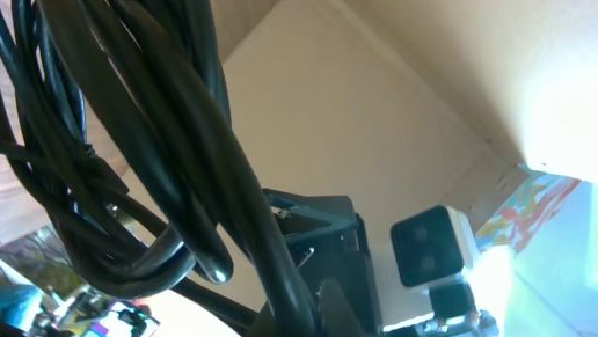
I need the depth offset of the point at (x=597, y=147) relative to the point at (x=186, y=7), please. 52.3 cm
Could you estimate how far the point at (x=250, y=158) is from the camera? 91.7 cm
Distance from the point at (x=597, y=147) to the point at (x=186, y=7)? 74.9 cm
